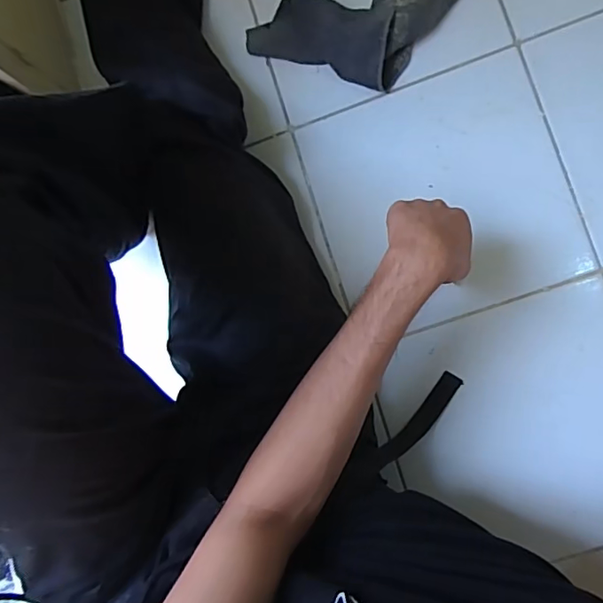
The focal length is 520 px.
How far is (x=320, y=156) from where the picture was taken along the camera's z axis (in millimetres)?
689

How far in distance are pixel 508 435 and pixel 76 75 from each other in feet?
2.476

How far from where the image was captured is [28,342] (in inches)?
12.22

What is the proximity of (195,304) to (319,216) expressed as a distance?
0.198m

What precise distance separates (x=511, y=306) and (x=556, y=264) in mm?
72

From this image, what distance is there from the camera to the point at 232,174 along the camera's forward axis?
60.1cm

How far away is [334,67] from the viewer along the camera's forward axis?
68.0 centimetres

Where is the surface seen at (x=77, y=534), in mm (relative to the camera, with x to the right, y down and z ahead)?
(-156, 166, 384)

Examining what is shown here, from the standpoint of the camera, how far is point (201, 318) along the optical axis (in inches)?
23.00

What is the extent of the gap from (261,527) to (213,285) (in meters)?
0.277

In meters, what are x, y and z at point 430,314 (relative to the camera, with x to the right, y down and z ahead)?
(0.158, 0.016, 0.615)

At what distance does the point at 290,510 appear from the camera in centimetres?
40.6

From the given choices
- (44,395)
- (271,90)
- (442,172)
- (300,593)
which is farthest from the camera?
(271,90)

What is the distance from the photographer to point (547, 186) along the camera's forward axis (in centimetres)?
60.8

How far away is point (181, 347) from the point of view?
0.568 meters

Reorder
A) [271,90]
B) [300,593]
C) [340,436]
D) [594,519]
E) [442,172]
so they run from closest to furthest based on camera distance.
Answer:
[300,593]
[340,436]
[594,519]
[442,172]
[271,90]

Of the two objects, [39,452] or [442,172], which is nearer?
[39,452]

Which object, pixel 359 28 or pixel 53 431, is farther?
pixel 359 28

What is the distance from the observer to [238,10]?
0.744 metres

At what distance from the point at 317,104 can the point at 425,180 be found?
17.5cm

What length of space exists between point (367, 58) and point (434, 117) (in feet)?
0.355

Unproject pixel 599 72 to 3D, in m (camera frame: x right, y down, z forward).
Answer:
(0.361, -0.275, 0.607)

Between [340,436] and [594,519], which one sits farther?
[594,519]
